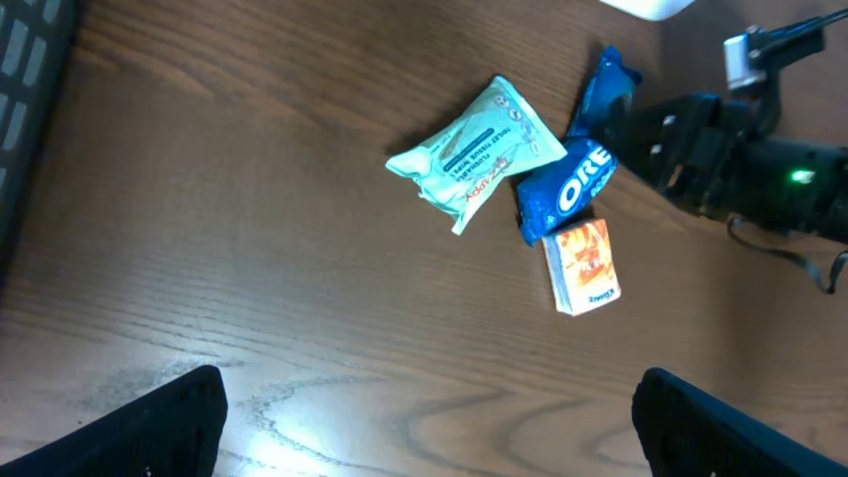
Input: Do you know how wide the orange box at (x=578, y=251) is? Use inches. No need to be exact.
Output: 2
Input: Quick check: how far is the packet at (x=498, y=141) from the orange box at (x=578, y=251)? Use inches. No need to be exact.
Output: 5
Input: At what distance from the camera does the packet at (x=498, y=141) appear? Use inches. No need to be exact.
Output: 13
